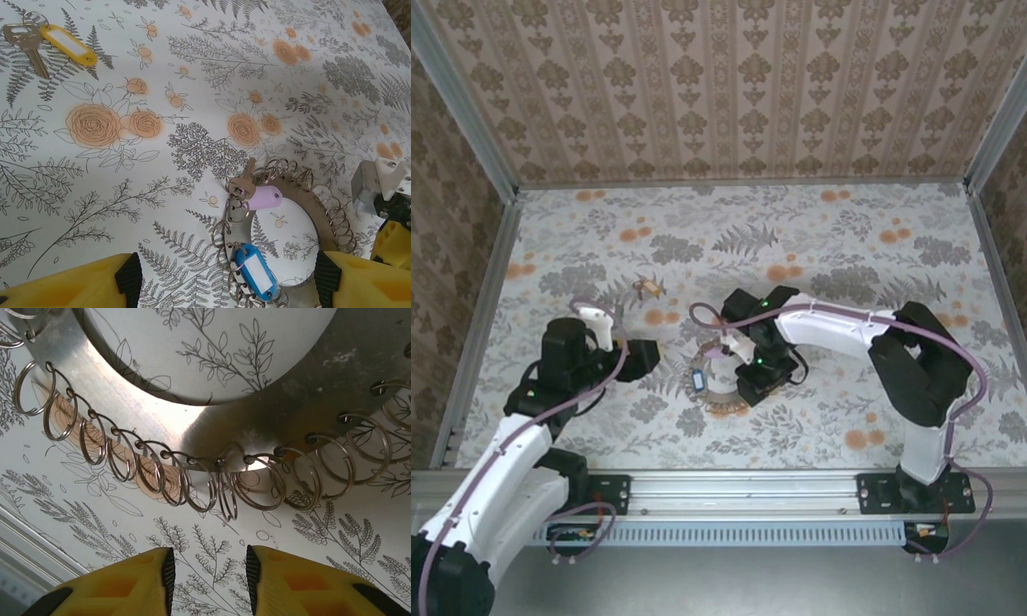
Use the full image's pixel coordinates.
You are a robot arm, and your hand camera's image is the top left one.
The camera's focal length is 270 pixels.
Relative to the fingertips, the closer of the yellow tag at (65, 42) and the lilac-tagged key at (262, 198) is the lilac-tagged key.
The horizontal and vertical correction to target the blue-tagged key at (256, 270) is 3 cm to the right and 10 cm down.
Along the tool axis, the blue-tagged key at (256, 270) sits beyond the tool tip by 9 cm.
